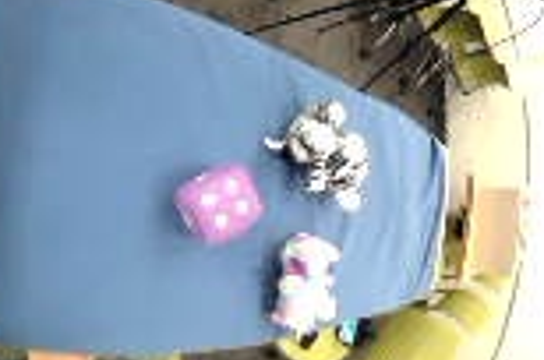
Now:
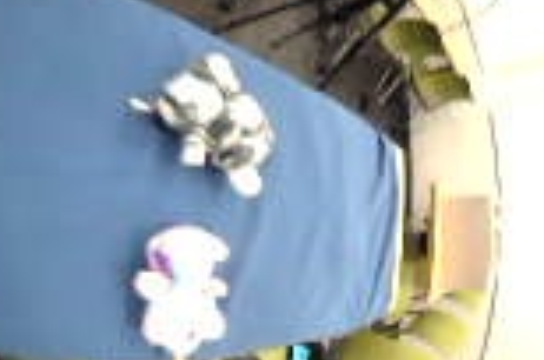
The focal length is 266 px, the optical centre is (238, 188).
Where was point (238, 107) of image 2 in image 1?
[348, 144]
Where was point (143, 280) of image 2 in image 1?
[285, 282]
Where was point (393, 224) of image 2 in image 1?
[439, 217]
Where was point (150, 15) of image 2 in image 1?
[268, 55]
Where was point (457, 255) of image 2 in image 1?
[488, 242]
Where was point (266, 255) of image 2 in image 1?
[351, 252]
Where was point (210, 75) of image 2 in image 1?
[328, 119]
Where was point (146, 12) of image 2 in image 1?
[265, 52]
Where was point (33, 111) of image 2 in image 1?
[192, 154]
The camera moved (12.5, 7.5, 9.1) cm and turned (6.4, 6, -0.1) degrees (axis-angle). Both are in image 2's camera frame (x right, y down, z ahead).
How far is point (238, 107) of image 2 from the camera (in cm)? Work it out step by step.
Match in image 1: (348, 144)
Lens distortion: too large to triangulate
Estimated depth ≈ 30.2 cm
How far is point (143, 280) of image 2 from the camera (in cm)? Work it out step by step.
Match in image 1: (285, 282)
Lens distortion: too large to triangulate
Estimated depth ≈ 24.9 cm
